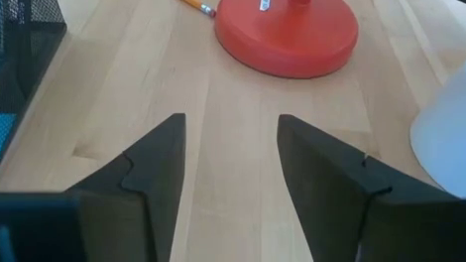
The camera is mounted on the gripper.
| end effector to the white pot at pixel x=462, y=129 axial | 9 cm. |
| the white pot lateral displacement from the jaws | 16 cm right. |
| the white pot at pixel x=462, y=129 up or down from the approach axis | Down. |
